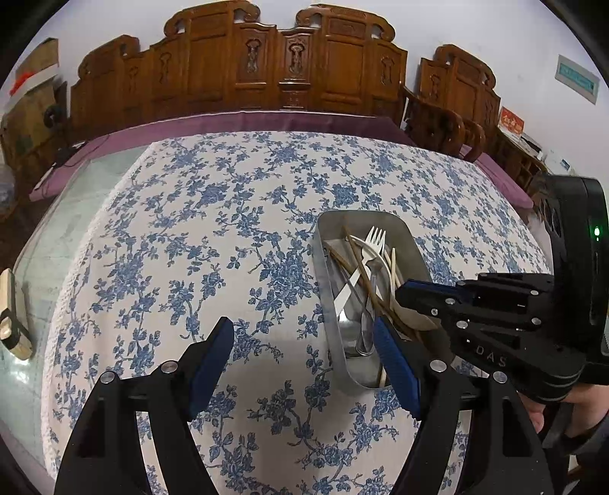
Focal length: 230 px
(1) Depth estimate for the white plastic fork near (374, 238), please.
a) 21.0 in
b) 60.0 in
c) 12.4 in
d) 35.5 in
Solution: c
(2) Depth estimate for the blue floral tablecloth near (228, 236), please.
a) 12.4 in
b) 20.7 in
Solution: a
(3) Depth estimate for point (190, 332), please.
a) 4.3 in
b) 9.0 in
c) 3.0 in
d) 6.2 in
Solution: b
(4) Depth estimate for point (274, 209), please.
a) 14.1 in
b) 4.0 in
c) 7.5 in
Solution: a
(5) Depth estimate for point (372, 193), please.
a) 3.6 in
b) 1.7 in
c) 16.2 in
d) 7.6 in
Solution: c
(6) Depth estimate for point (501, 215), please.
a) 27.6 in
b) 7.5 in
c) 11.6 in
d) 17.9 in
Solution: d
